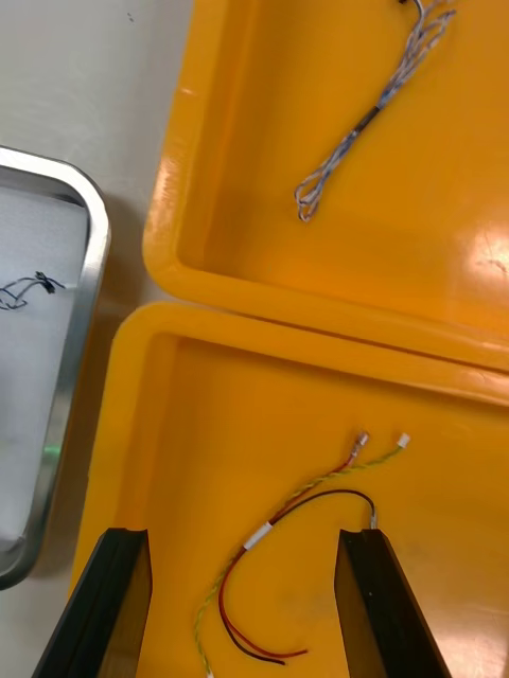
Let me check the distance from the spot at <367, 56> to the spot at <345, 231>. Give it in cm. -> roughly 10.4 centimeters
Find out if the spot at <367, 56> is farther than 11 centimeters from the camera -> Yes.
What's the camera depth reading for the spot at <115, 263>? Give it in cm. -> Estimated at 26.1 centimeters.
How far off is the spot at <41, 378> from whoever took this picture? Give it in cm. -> It's roughly 26.1 centimeters from the lens.
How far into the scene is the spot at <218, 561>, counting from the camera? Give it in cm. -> It's about 27.1 centimeters away.
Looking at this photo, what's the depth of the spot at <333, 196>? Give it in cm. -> Depth: 25.3 centimeters.
